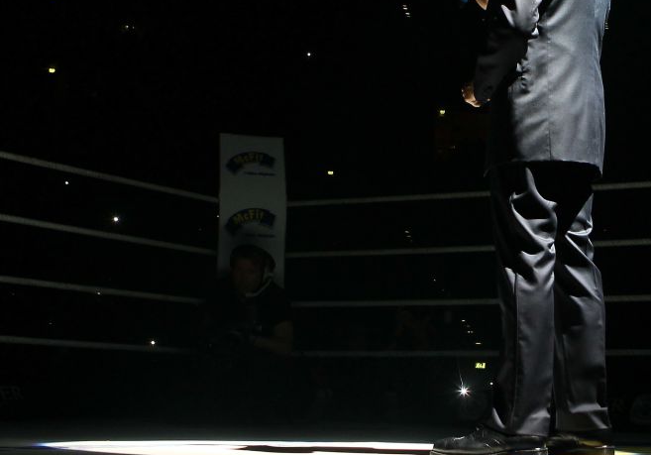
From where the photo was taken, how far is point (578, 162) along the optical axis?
8.14 ft

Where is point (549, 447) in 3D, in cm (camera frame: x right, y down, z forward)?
(53, 52, 258)

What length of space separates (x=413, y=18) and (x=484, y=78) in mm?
3452

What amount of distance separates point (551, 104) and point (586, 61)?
0.59ft

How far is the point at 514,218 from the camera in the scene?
245 centimetres

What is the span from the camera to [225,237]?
203 inches

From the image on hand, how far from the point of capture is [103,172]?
5.04 metres

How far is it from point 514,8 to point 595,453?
1.05 m

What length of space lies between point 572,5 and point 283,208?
9.55ft

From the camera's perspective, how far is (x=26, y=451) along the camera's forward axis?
2470 millimetres

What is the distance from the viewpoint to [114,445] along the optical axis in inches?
111

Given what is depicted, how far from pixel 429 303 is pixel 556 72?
8.82 feet

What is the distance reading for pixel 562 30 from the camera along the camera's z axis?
8.33 ft

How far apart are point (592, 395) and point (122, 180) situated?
3.04 meters

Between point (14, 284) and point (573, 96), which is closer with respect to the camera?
point (573, 96)

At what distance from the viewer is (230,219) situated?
204 inches

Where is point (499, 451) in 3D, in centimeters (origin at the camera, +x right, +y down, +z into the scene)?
(37, 48, 233)

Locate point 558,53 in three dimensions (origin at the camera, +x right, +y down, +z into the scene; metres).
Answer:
(0.55, -0.41, 2.53)

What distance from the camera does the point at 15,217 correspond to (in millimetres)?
4629
